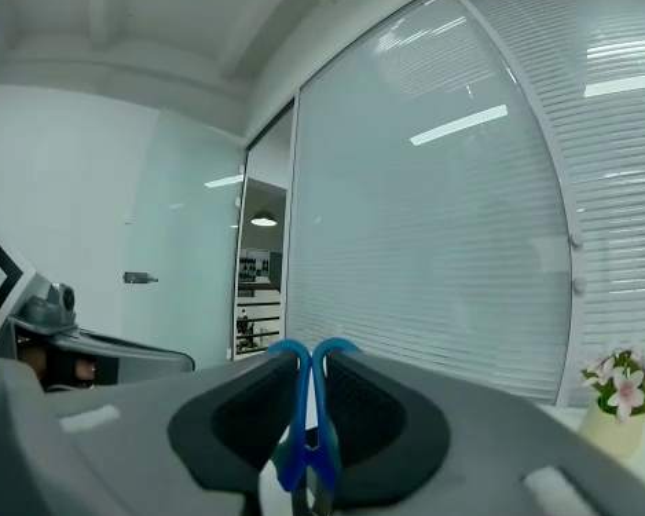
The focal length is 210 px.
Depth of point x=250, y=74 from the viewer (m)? 2.01 m
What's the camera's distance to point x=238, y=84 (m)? 2.01 m
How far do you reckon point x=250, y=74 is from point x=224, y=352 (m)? 3.28 m
